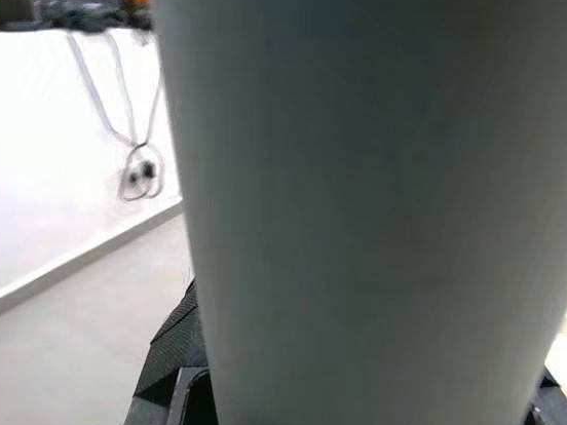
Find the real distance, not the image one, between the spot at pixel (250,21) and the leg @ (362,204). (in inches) 0.7 inches
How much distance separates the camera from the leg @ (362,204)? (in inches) 1.5 inches
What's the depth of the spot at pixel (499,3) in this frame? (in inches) 1.3 inches
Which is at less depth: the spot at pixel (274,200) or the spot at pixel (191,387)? the spot at pixel (274,200)
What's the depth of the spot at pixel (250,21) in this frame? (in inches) 1.3 inches
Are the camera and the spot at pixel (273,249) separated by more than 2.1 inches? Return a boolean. false
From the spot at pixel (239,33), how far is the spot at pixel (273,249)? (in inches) 0.8 inches
